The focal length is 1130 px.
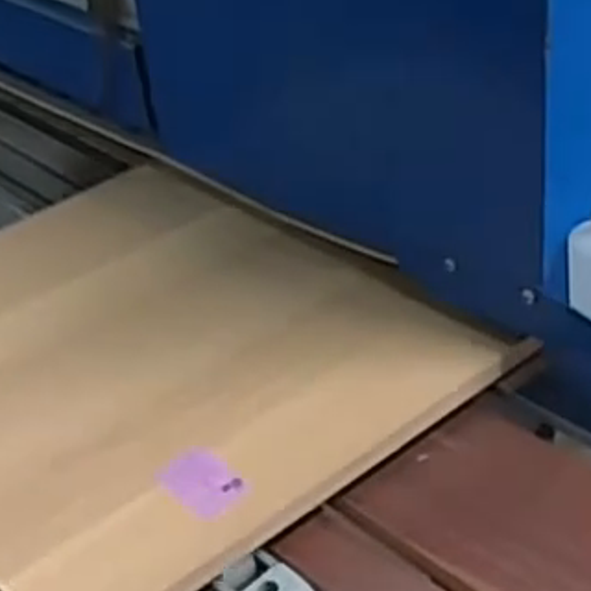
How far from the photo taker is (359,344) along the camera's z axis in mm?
826

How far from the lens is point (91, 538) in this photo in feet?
2.233

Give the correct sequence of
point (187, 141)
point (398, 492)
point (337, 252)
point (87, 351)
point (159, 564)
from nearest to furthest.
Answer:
point (159, 564), point (398, 492), point (87, 351), point (337, 252), point (187, 141)

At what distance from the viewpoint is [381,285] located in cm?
88.5

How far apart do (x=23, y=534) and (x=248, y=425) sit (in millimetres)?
165

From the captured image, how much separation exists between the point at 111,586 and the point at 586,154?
391 millimetres

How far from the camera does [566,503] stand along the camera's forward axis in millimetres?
720

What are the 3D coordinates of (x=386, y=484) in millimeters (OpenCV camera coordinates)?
(62, 128, 756)

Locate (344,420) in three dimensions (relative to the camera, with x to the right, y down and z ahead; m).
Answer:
(0.033, 0.084, 0.755)

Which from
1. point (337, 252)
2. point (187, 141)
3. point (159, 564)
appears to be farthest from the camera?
point (187, 141)

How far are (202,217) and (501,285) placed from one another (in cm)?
32.0

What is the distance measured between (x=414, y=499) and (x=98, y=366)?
25.5cm

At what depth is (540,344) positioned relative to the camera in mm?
808

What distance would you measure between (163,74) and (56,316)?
271 mm

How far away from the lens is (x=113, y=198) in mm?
1045

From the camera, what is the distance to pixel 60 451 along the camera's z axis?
75.4 centimetres

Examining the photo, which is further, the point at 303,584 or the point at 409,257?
the point at 409,257

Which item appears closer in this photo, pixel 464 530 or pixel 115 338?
pixel 464 530

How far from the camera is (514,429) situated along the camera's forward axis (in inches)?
30.99

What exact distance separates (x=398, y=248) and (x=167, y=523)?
0.289 meters

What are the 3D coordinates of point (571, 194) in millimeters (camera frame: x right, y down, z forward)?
(176, -64, 722)

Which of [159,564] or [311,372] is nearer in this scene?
[159,564]

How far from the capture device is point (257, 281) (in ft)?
2.980
